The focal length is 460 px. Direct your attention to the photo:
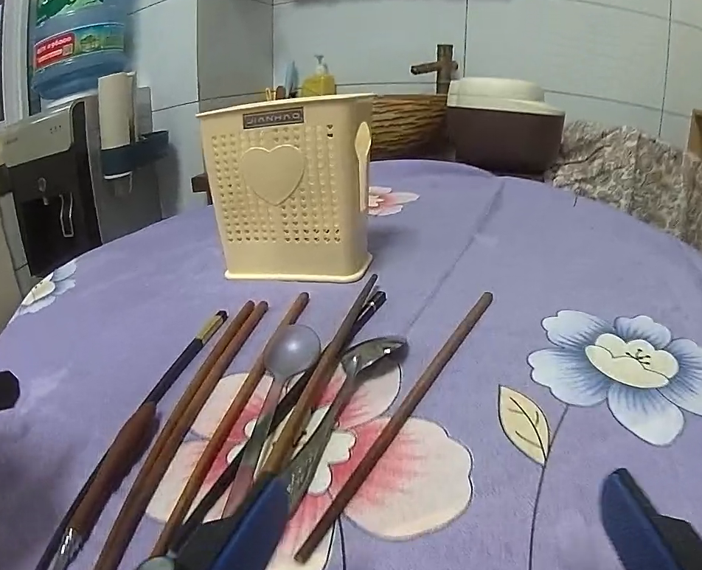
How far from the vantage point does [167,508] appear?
7.30 inches

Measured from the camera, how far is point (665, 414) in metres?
0.202

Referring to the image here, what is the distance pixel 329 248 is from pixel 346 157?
7.8cm

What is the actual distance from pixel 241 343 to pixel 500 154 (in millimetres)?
675

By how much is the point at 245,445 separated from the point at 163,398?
0.266 feet

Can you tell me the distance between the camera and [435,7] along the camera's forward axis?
3.697 feet

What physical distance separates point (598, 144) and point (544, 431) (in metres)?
0.793

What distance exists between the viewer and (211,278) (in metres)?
0.420

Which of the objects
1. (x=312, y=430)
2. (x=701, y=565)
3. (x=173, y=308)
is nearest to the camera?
(x=701, y=565)

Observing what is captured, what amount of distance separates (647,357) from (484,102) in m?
0.645

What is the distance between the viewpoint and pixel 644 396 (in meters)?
0.218

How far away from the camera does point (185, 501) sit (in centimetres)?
18.6

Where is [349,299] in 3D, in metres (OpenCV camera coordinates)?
(-0.001, 0.011, 0.360)

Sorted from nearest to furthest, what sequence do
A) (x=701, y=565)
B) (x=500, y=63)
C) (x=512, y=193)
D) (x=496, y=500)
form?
(x=701, y=565) → (x=496, y=500) → (x=512, y=193) → (x=500, y=63)

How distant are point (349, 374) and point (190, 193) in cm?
101.7

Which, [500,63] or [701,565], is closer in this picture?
[701,565]

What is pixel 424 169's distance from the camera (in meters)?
0.724

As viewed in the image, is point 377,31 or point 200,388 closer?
point 200,388

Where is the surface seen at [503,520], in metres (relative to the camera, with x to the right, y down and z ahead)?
(0.061, 0.097, 0.162)

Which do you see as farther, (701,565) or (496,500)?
(496,500)

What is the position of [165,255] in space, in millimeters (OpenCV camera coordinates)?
(-216, -39, 497)

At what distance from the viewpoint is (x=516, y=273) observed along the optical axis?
0.379m

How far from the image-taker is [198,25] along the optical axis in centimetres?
94.9
